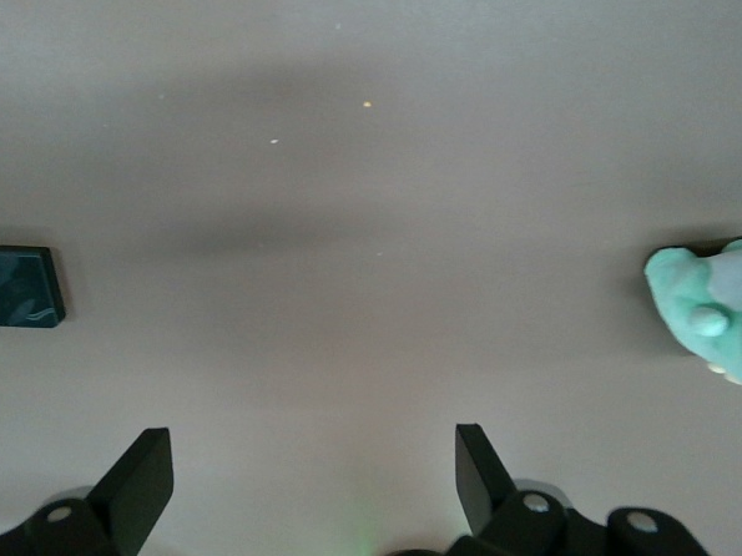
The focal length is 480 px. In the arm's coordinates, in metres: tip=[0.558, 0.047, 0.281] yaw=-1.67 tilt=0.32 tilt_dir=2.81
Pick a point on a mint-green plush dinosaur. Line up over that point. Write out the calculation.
Mint-green plush dinosaur: pixel (696, 291)
Going straight down, the gripper lands at: (354, 193)
Offset right in the picture ≈ 0.274 m
Offset up in the picture ≈ -0.059 m
Picture right, in the arm's axes = (cos(yaw), sin(yaw)) = (cos(-1.67), sin(-1.67)) = (-0.099, -0.995)
Picture up, in the arm's axes = (-sin(yaw), cos(yaw)) = (0.995, -0.099)
Move = offset right × picture right + offset up × picture up = 0.274 × (-0.099, -0.995) + (-0.059) × (0.995, -0.099) = (-0.086, -0.267) m
Target = tip + move = (0.558, 0.047) + (-0.086, -0.267) = (0.472, -0.220) m
Length of the move = √((-0.086)² + (-0.267)²) = 0.281 m
Lined up before the move (within 0.02 m)? 0.281 ≥ 0.02, so no
